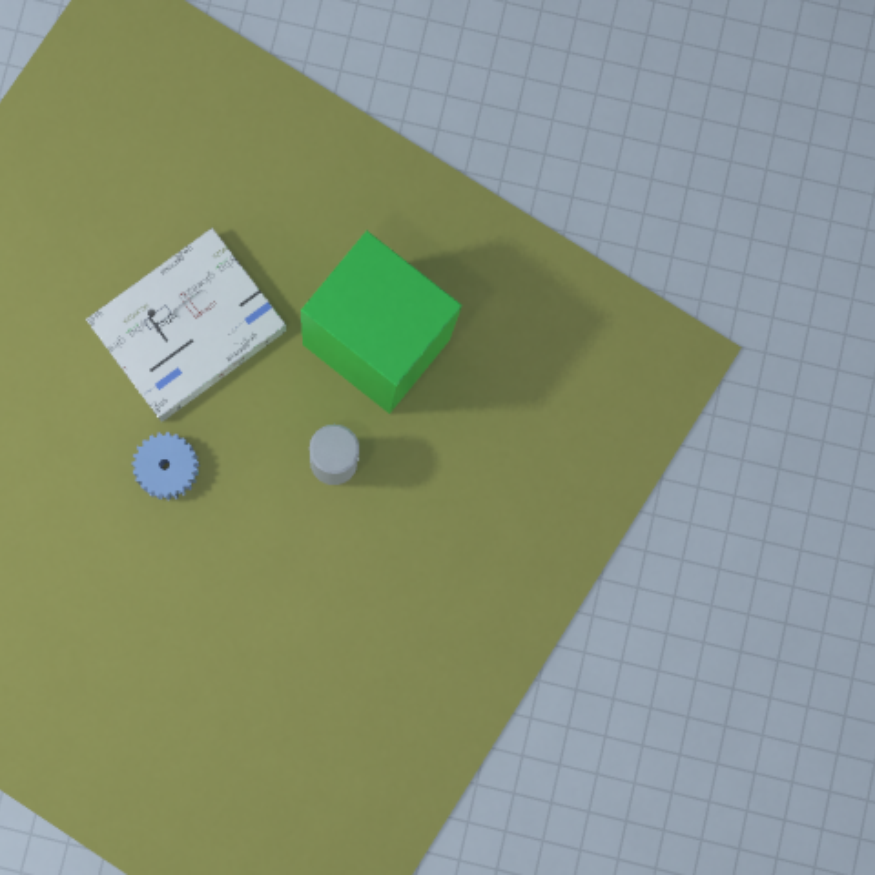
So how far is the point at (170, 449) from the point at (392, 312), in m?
0.158
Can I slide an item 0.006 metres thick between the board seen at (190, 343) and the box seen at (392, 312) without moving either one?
Yep.
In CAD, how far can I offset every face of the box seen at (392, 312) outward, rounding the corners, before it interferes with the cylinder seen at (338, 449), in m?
0.028
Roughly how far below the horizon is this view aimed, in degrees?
81
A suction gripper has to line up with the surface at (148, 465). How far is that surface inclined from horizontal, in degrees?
1
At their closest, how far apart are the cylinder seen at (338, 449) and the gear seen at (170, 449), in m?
0.063
